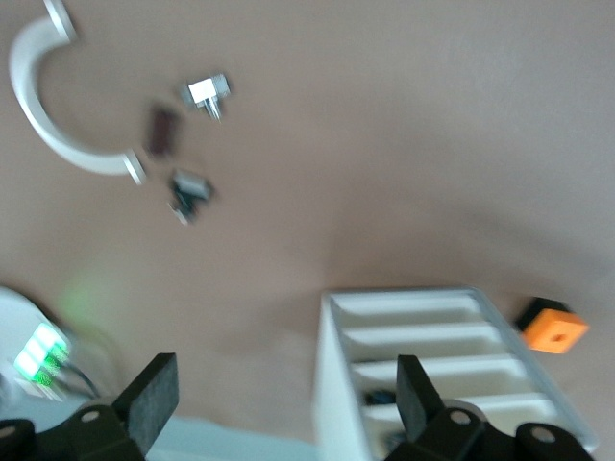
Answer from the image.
camera depth of the surface at (481,333) (centimeters):
61.6
the surface at (504,78) vs the surface at (247,405) nearer camera:
surface at (504,78)
depth of the surface at (332,59) (centimeters):
45.1
distance from camera to the surface at (364,49) (centimeters):
44.8
